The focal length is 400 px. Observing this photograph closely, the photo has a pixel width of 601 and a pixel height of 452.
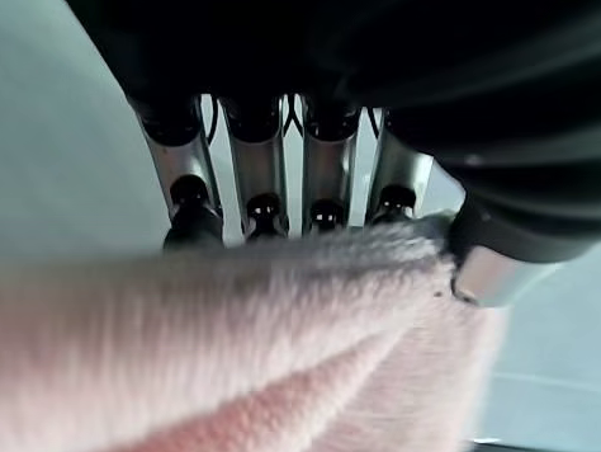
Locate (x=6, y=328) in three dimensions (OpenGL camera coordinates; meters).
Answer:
(-0.062, -0.022, -0.082)

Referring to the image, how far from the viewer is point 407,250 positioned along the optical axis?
94mm

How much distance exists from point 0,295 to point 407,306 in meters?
0.093

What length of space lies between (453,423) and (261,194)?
0.345 feet

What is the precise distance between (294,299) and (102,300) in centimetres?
4.5

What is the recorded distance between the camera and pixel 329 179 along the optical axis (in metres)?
0.132

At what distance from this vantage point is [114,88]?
8.19 inches

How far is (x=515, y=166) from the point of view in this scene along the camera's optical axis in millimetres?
63

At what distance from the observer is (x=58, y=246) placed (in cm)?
19.3

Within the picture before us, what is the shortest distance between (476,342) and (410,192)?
0.050 meters

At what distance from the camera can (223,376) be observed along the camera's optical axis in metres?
0.104

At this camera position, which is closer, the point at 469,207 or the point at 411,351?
the point at 469,207

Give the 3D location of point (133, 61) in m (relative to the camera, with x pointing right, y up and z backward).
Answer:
(-0.032, 0.031, -0.080)

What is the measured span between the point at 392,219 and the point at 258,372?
61 mm

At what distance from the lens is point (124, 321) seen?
3.66 inches

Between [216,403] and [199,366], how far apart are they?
13 mm

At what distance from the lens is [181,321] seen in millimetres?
96

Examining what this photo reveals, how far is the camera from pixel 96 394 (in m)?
0.093

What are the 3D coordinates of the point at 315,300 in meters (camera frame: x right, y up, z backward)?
(0.004, -0.019, -0.101)
